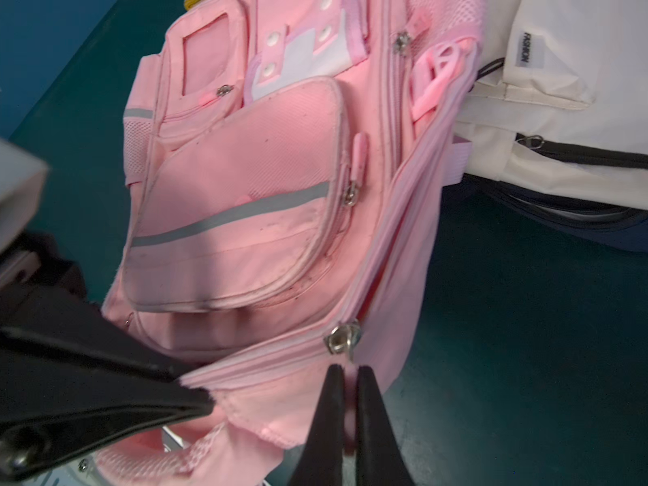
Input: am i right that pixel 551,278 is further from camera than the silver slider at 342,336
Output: yep
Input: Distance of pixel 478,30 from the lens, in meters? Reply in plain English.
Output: Depth: 0.115 meters.
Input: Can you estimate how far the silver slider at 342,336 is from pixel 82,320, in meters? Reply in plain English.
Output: ~0.094 meters
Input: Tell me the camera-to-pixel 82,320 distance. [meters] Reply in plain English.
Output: Roughly 0.104 meters.
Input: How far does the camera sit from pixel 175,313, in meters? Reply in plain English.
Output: The camera is 0.170 meters from pixel 175,313.
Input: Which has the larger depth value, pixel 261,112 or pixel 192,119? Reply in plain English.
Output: Pixel 192,119 is the farther one.
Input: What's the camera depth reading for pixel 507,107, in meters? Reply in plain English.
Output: The camera is 0.205 meters from pixel 507,107.
